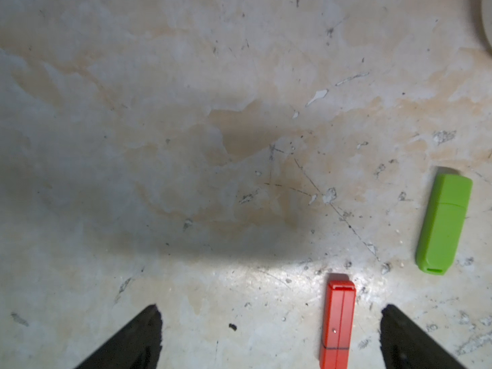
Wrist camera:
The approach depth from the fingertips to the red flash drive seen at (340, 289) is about 34 mm.
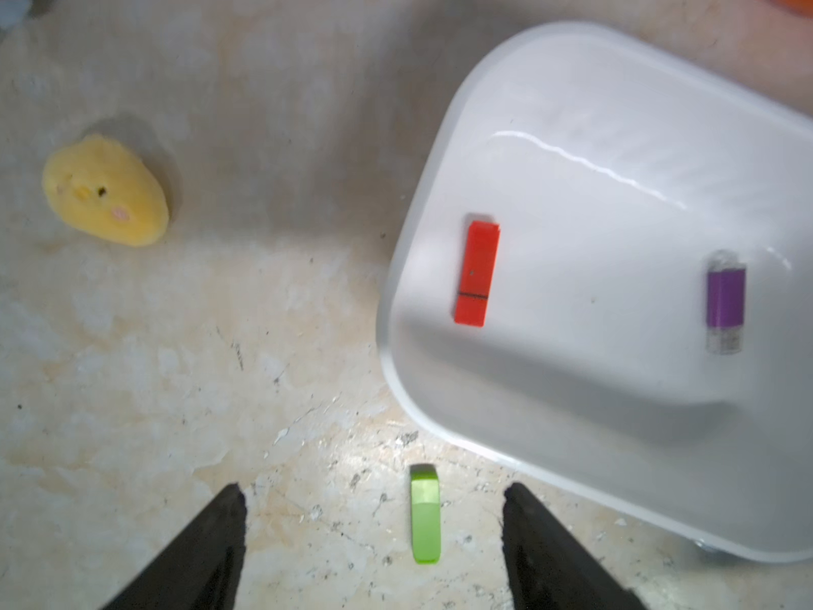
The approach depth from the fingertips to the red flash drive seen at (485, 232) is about 125 mm.
